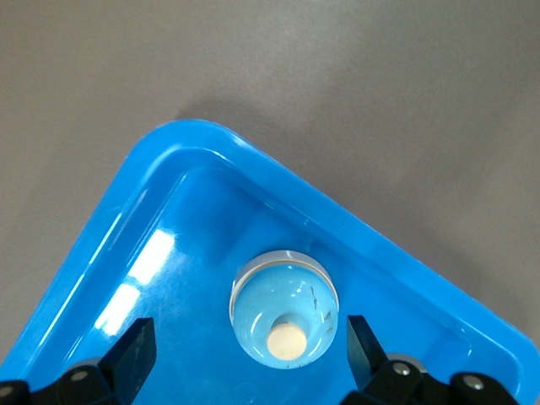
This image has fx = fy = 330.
the spot at pixel column 315, row 245 camera depth (centimeters): 19.5
Euclidean distance the spot at pixel column 315, row 245 to the spot at pixel column 255, row 191 (centimeters): 4.8
camera-to-spot at pixel column 115, row 225 distance (centimeters): 15.8
further back: the spot at pixel column 255, row 191 or the spot at pixel column 421, row 375: spot at pixel column 255, row 191
point-to-point distance the spot at pixel column 125, row 47–the spot at pixel column 267, row 294 (centimeters): 15.1
